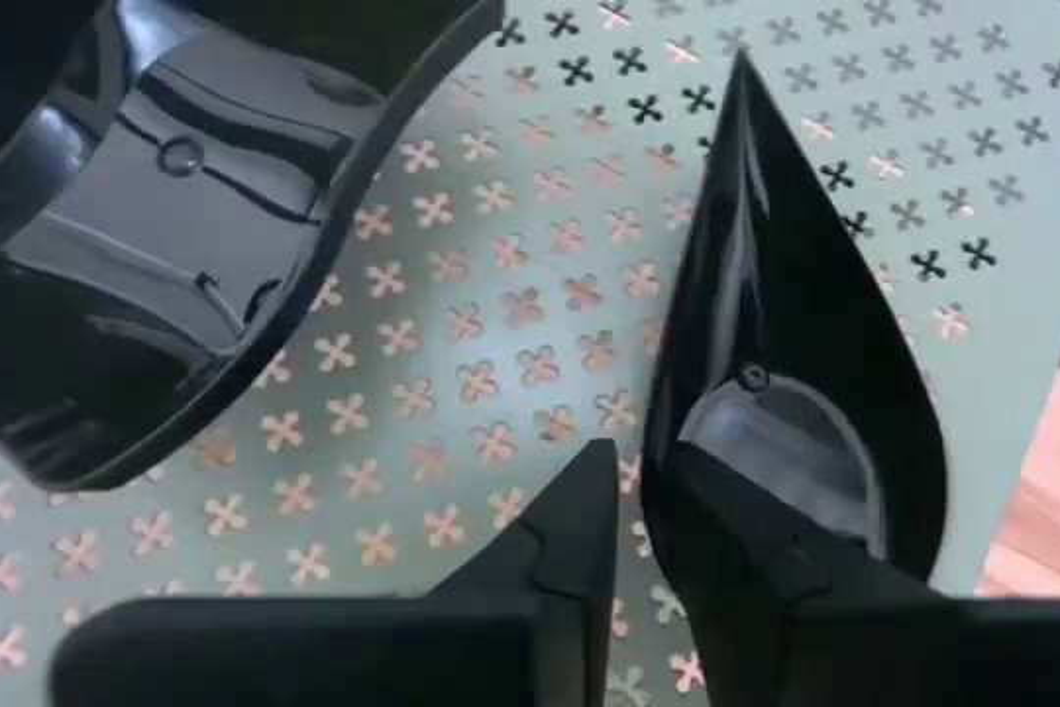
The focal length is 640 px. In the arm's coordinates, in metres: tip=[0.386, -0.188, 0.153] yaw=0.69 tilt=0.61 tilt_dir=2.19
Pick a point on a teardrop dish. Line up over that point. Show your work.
Teardrop dish: at (795, 374)
Spot straight below the gripper: (643, 472)
Gap right in the picture ≈ 0.027 m
Gap up in the picture ≈ 0.017 m
Picture right, in the arm's axes = (cos(yaw), sin(yaw)) = (cos(0.69), sin(0.69)) = (0.771, 0.637)
Picture up, in the arm's axes = (-sin(yaw), cos(yaw)) = (-0.637, 0.771)
Move = gap right * picture right + gap up * picture up = 0.027 * (0.771, 0.637) + 0.017 * (-0.637, 0.771) = (0.010, 0.030) m
New position = tip + move = (0.386, -0.188) + (0.010, 0.030) = (0.396, -0.158) m
Length of the move = sqrt(0.010^2 + 0.030^2) = 0.032 m
Lined up before the move (within 0.02 m)? 0.032 >= 0.02, so no
